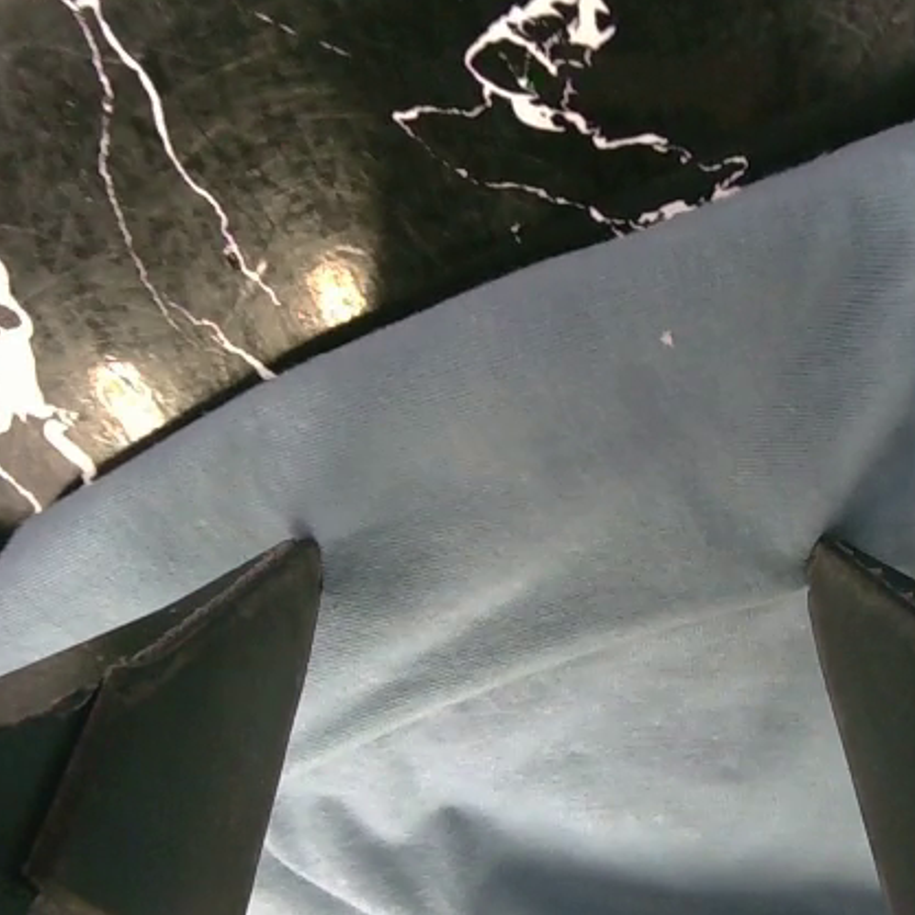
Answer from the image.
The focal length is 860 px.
Is the pointing axis of your fingers within 0.9 centimetres of the grey-blue cloth located at [565, 483]? (yes/no) no
